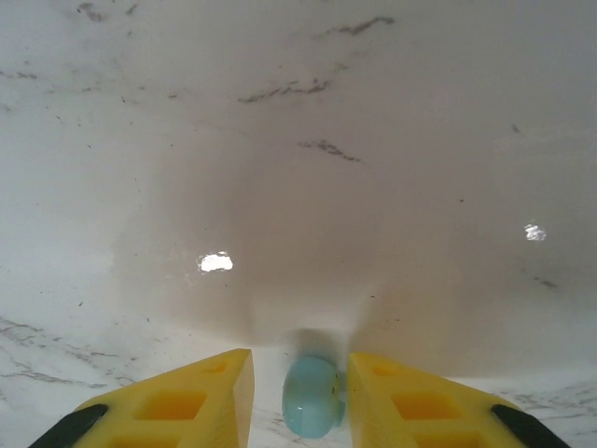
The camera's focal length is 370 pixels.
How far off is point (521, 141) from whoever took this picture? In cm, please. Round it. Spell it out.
Six centimetres.
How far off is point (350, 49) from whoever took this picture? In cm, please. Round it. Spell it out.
Six centimetres.
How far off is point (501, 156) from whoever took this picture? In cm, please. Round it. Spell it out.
Six centimetres.
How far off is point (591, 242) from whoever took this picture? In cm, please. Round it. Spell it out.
Seven centimetres.
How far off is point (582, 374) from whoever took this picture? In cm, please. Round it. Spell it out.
Eight centimetres.
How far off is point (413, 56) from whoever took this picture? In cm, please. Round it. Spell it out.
Six centimetres.
